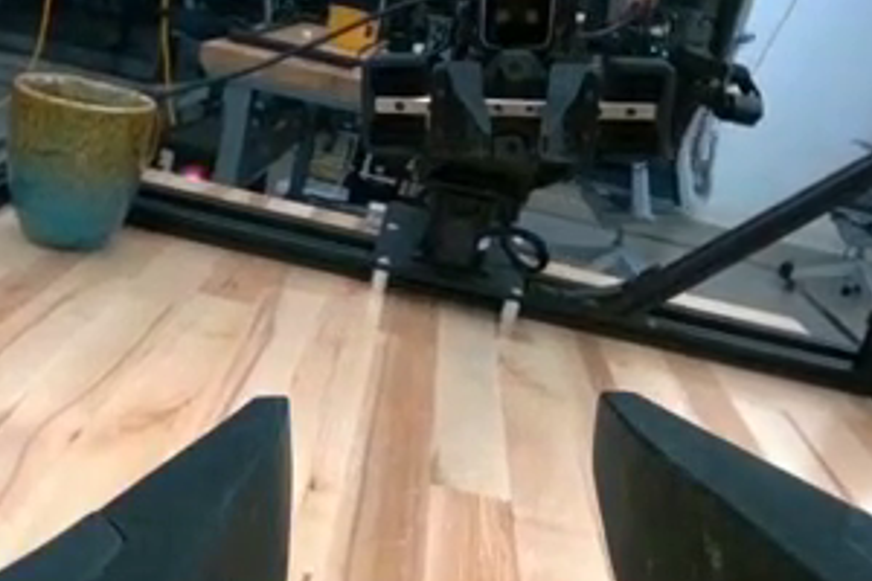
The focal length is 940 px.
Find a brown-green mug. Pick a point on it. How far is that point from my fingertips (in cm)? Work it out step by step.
Where the fingertips would meet: pixel (454, 439), depth ≈ 11.0 cm
Brown-green mug: pixel (85, 120), depth ≈ 66.2 cm
Ahead = object depth - fingertip depth = 66.2 - 11.0 = 55.2 cm
Right of the fingertips ≈ -20.8 cm
Down from the fingertips ≈ -12.8 cm
Straight-line distance = √(ahead² + right² + down²) = √(55.2² + (-20.8)² + (-12.8)²) = 60.4 cm
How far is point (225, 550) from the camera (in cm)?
7.4
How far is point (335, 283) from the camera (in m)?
0.752
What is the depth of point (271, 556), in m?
0.091
